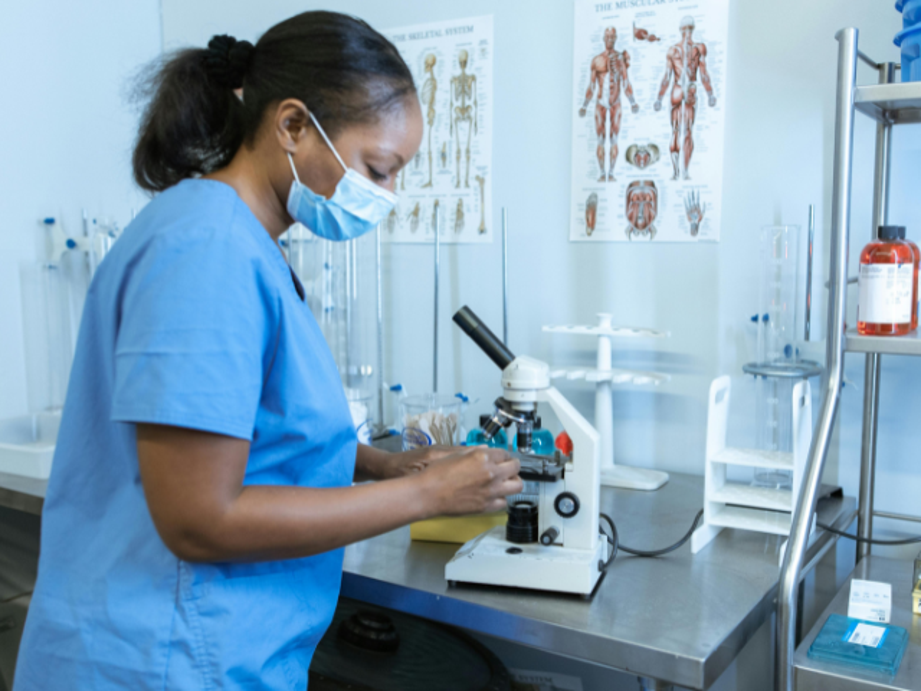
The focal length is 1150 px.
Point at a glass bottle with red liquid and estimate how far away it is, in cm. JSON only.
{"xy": [887, 285], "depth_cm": 145.4}
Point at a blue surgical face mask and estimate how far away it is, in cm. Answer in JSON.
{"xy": [343, 203], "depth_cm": 134.4}
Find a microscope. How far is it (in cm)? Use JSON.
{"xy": [549, 488], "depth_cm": 147.8}
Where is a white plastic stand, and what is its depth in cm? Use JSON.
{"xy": [746, 495], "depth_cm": 163.5}
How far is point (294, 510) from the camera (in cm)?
120.4
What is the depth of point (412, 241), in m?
2.262
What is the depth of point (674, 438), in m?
2.003
